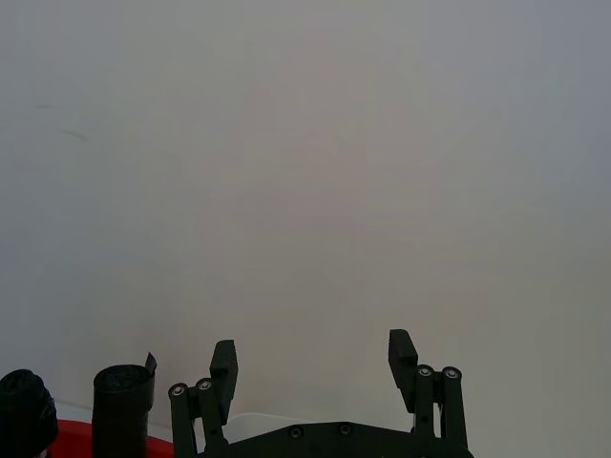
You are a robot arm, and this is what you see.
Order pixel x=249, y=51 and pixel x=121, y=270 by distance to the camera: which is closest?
pixel x=249, y=51
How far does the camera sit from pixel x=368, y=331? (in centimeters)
41.0 cm.
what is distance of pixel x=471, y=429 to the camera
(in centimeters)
Maybe 42.8 cm.
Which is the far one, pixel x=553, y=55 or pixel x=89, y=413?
The more distant is pixel x=89, y=413.
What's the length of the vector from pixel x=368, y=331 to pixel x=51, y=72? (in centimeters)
Approximately 42.8 cm.
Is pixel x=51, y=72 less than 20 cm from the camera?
no
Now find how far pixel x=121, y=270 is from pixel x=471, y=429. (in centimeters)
That's roughly 44.1 cm.
